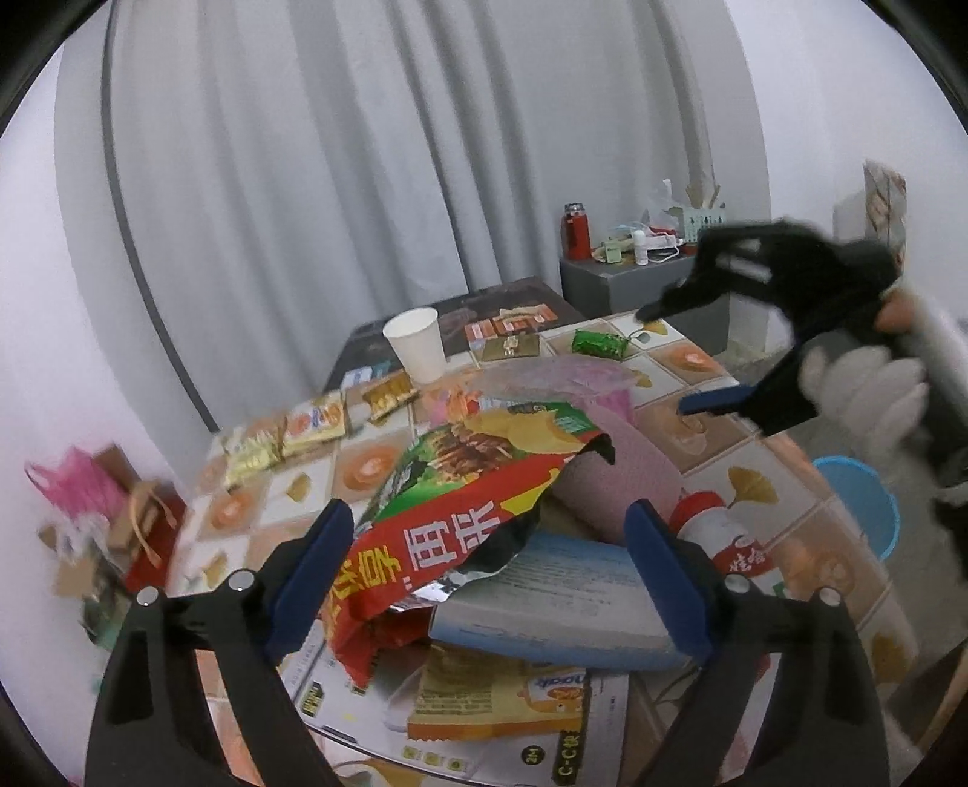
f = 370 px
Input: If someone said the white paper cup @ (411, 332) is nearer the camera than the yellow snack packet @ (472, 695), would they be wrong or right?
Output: wrong
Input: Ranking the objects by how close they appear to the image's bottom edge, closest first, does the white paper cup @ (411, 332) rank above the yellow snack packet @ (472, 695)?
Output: no
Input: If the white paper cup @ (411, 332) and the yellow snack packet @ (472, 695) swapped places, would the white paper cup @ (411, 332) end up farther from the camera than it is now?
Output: no
